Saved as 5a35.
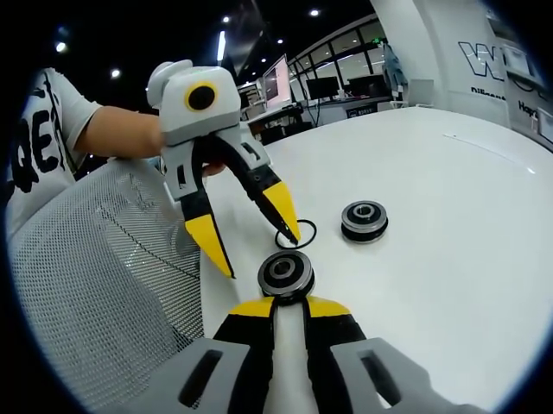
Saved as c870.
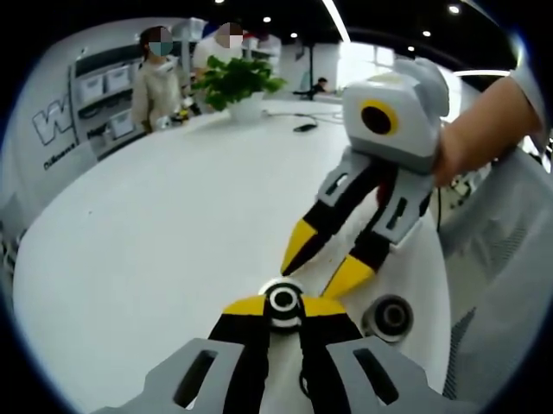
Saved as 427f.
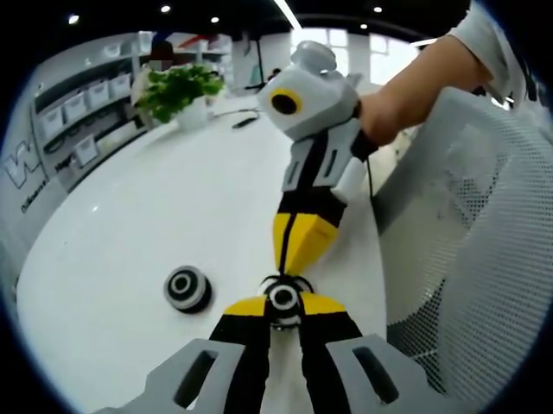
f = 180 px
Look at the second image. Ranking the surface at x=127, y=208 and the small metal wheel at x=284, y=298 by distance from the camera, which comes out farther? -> surface at x=127, y=208
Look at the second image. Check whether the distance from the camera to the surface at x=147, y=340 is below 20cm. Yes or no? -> Yes
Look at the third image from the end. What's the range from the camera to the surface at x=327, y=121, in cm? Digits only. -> 207.5
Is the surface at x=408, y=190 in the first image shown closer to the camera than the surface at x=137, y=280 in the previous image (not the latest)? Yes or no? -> No
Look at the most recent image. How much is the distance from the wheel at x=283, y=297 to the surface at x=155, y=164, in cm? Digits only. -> 46.7
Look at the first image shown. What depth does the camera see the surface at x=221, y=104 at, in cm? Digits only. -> 13.1
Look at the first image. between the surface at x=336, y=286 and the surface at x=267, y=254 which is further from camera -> surface at x=267, y=254
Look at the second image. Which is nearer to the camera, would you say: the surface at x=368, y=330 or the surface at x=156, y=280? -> surface at x=368, y=330
